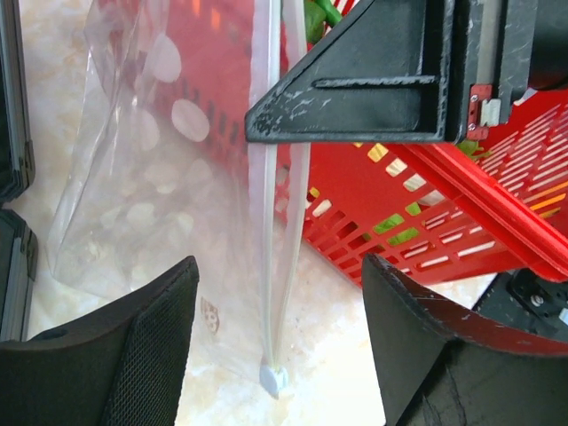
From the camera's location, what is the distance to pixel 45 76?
1.406ft

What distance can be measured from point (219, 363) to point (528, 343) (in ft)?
1.05

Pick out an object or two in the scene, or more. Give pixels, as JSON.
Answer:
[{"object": "clear zip-top bag", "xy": [157, 177]}]

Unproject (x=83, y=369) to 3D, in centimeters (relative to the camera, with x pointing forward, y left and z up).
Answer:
(6.1, 3.2, -2.5)

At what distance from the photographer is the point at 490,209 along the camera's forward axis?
0.20 metres

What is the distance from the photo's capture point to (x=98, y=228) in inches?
14.70

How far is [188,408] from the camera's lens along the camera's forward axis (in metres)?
0.33

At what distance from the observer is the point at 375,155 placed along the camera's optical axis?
0.835ft

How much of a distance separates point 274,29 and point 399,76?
2.19 inches

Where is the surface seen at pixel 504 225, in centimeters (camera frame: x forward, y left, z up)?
(20.5, -11.8, -0.7)

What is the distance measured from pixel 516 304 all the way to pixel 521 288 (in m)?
0.02

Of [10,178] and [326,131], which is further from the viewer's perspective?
[10,178]

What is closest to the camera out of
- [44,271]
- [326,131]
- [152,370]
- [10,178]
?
[152,370]

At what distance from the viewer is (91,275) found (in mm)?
355

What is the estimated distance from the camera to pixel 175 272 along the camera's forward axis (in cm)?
11.8

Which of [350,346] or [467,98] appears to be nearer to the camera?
[467,98]

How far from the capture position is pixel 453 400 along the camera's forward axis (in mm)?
70

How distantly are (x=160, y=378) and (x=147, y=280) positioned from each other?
0.28m
